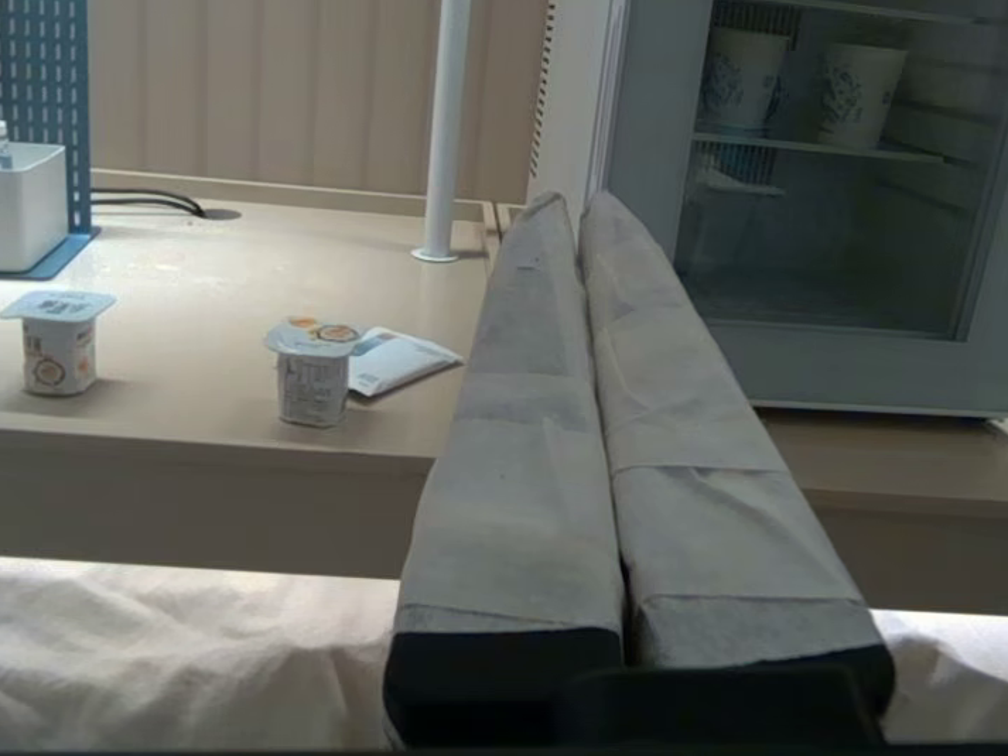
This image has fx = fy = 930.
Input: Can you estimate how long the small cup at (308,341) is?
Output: 0.073 m.
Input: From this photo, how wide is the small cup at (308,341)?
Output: 0.050 m.
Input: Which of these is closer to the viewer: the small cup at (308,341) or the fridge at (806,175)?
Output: The small cup.
